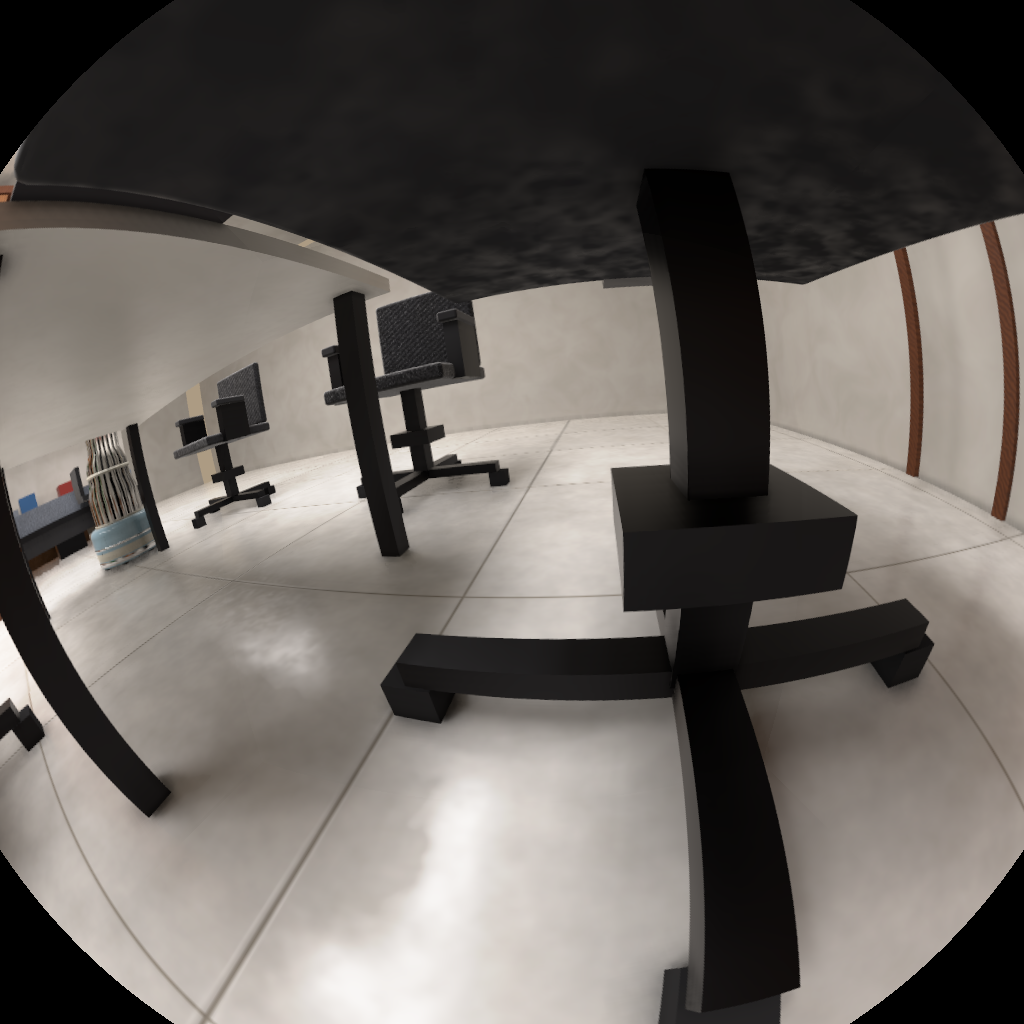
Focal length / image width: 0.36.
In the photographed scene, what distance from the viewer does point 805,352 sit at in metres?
1.685

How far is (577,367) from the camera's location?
148.29 inches

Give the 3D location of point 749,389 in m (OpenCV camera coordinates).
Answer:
(0.174, -0.090, 0.222)

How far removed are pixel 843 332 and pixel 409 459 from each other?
301.0cm

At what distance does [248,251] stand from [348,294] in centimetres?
37.5

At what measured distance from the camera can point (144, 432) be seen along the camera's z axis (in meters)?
3.897

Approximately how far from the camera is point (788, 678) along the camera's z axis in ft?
0.973

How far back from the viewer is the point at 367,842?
0.246m

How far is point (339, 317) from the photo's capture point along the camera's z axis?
0.765 metres

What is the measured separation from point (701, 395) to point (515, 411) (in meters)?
3.987

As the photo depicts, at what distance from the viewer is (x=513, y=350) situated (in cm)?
384.3

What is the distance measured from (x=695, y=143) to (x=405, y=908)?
63.3cm

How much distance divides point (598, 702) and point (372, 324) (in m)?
4.843

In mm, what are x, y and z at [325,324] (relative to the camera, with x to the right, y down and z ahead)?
(-2540, -2554, 4148)

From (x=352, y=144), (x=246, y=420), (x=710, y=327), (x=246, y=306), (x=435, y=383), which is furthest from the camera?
(x=246, y=420)

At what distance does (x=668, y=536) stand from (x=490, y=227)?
0.319 meters

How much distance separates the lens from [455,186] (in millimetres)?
198

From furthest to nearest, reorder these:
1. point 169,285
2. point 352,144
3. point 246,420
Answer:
point 246,420, point 169,285, point 352,144

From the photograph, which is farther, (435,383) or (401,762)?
(435,383)

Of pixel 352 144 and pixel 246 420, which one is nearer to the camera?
pixel 352 144

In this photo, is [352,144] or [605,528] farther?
[605,528]

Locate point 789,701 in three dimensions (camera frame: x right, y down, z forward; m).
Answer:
(0.346, 0.236, 0.327)

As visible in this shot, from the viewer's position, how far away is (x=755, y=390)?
8.68 inches
